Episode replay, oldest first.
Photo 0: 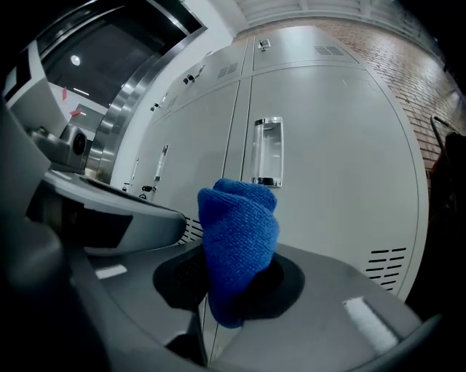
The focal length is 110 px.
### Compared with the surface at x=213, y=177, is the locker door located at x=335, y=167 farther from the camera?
nope

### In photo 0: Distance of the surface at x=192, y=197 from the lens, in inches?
7.5 in

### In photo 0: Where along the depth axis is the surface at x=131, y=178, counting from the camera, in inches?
17.1 in

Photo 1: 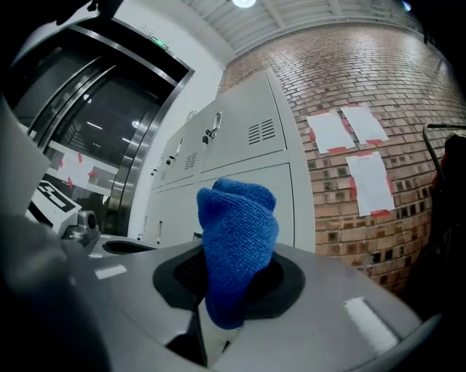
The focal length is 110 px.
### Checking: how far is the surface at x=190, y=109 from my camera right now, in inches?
44.3 in

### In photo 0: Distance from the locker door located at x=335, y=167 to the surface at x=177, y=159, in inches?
11.4 in

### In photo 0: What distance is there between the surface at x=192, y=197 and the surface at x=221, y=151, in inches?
3.8 in

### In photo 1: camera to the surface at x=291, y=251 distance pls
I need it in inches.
2.7 in

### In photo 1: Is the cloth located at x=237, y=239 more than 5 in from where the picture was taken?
nope

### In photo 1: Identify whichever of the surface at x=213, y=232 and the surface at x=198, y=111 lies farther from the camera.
the surface at x=198, y=111

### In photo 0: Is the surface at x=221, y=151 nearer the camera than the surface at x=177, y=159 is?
yep

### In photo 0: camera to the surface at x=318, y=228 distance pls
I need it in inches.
3.8 in

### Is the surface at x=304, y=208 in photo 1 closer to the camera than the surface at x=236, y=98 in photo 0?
yep

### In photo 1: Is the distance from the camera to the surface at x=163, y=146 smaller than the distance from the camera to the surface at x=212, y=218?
nope

